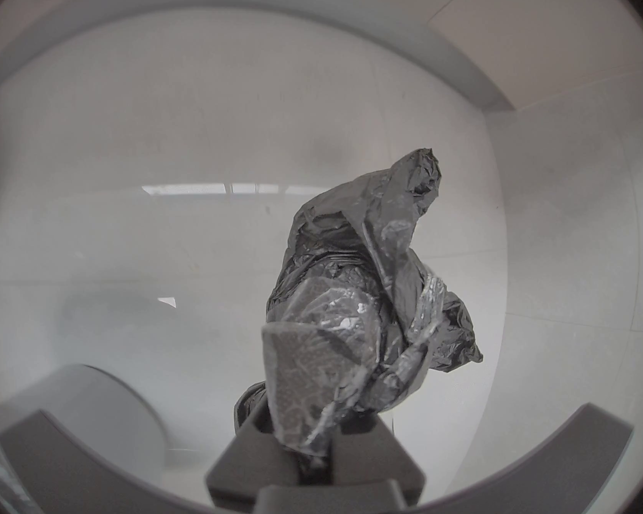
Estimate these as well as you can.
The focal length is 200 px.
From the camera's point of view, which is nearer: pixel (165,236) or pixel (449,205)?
pixel (165,236)
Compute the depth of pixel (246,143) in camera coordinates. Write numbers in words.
seven inches
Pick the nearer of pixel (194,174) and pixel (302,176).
pixel (194,174)
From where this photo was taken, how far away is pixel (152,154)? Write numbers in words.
five inches
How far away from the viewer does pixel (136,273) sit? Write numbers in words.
five inches
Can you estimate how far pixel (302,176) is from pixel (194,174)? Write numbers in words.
four inches
